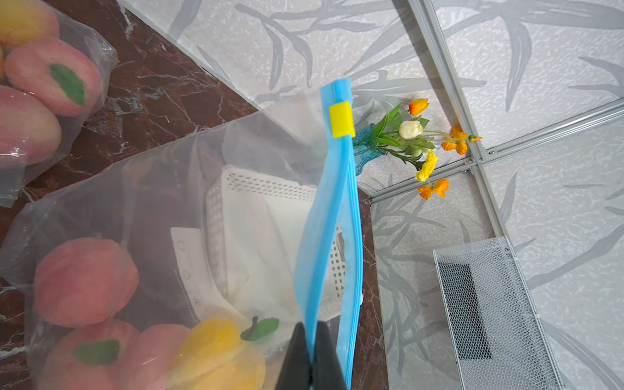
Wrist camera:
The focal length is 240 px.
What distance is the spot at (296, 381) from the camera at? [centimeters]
6.5 centimeters
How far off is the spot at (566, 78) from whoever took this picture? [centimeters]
57.5 centimeters
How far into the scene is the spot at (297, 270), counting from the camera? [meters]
0.074 meters
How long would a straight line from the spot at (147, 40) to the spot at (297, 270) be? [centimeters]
53.1 centimeters
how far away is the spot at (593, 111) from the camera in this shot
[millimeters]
643 millimeters
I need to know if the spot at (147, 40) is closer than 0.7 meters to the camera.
yes
